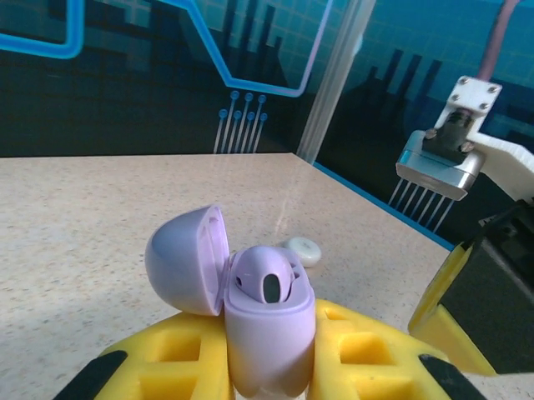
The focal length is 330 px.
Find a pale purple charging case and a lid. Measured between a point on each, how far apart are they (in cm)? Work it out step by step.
Pale purple charging case: pixel (193, 272), depth ≈ 6.6 cm
Lid: pixel (188, 252), depth ≈ 6.6 cm
Difference across the image ≈ 0.4 cm
Depth difference = 6.6 - 6.6 = 0.0 cm
Distance = sqrt(difference across the image^2 + depth difference^2) = sqrt(0.4^2 + 0.0^2) = 0.4 cm
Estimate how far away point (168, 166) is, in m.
0.564
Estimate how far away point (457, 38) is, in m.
0.600
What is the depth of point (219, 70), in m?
0.596
